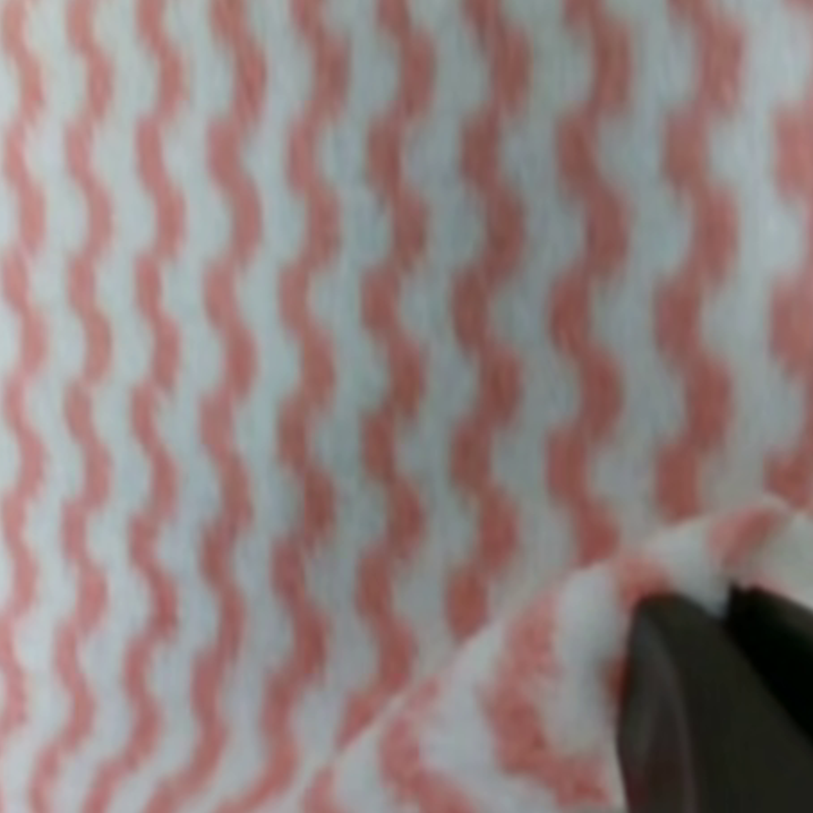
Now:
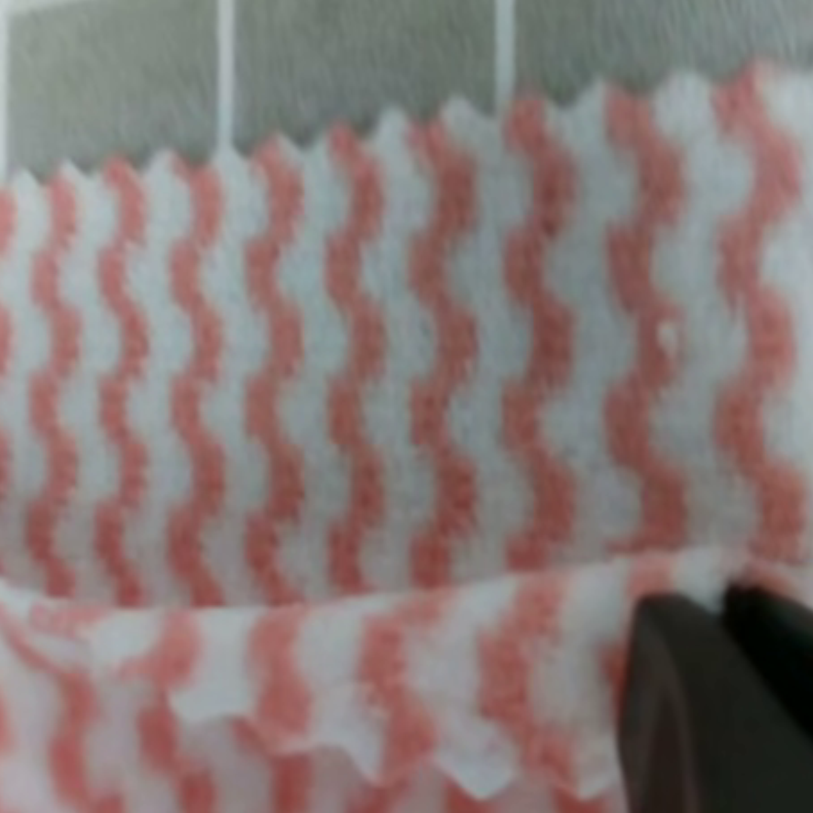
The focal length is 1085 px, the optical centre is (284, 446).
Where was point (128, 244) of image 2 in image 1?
out of view
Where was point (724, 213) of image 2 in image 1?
out of view
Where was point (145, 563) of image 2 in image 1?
[189, 49]
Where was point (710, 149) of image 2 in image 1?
out of view
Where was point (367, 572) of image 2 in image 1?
[417, 21]
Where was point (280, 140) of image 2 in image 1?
out of view
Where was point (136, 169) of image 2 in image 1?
out of view
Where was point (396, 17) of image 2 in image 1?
out of view
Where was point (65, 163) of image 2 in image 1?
out of view
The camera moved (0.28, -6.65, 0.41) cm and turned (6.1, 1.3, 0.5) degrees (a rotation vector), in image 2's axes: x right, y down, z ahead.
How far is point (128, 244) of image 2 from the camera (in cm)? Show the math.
Same point in image 1: out of view, so can't triangulate
Depth by eye ≈ 19.1 cm
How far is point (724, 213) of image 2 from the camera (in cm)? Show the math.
Same point in image 1: out of view, so can't triangulate
Depth by eye ≈ 15.3 cm
